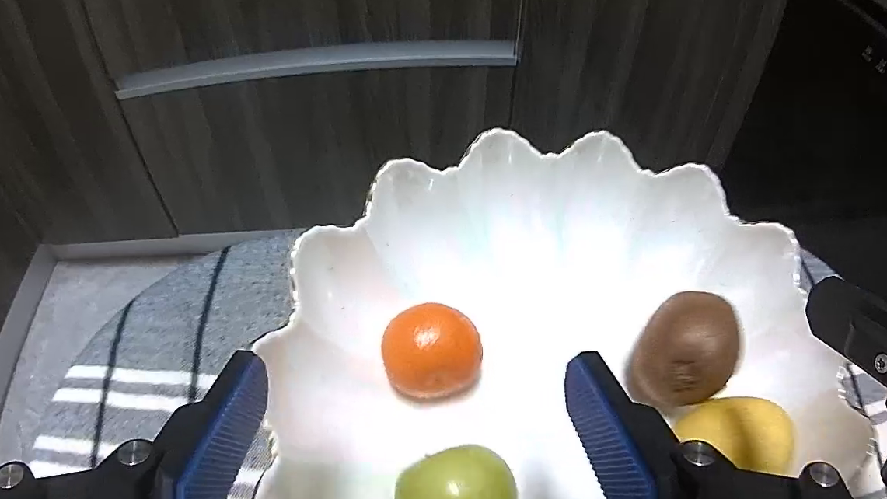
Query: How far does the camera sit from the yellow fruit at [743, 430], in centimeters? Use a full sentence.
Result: From where the picture was taken, the yellow fruit at [743, 430] is about 15.2 centimeters away.
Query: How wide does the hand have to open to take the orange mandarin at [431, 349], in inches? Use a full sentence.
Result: To fit around the orange mandarin at [431, 349], the fingers should spread 1.8 inches.
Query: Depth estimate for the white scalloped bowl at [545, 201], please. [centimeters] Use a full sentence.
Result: The estimated depth of the white scalloped bowl at [545, 201] from the camera is 26.3 centimeters.
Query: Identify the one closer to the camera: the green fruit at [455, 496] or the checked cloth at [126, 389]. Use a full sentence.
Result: Measured from the camera, the closer of the green fruit at [455, 496] and the checked cloth at [126, 389] is the green fruit.
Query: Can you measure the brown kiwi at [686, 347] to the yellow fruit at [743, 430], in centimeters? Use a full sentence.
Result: The direct distance between the brown kiwi at [686, 347] and the yellow fruit at [743, 430] works out to 4.7 centimeters.
